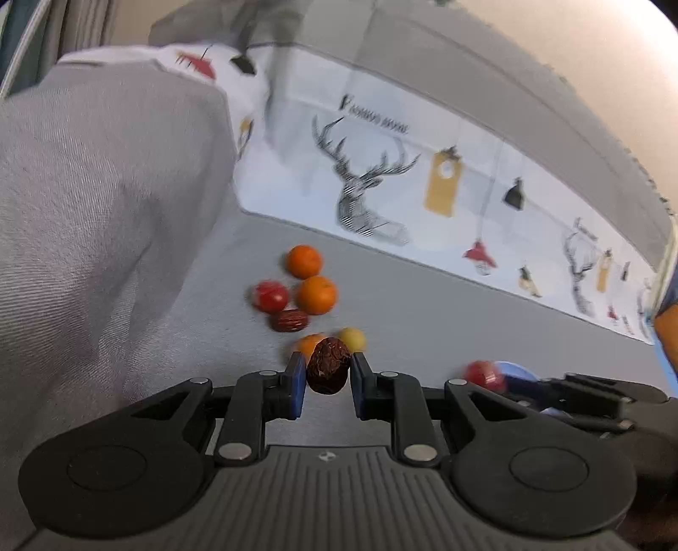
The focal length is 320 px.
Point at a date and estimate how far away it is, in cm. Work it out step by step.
Location: (329, 371)
Endpoints: (321, 394), (335, 337)
Span in pixels = √((335 - 321)² + (394 - 337)²) = 59 px
Physical span ≈ 2.8 cm
Depth = focal length × physical span / span in pixels = 320 × 2.8 / 59 = 15.2 cm
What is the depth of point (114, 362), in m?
0.147
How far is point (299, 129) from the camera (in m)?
0.453
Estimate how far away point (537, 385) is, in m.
0.165
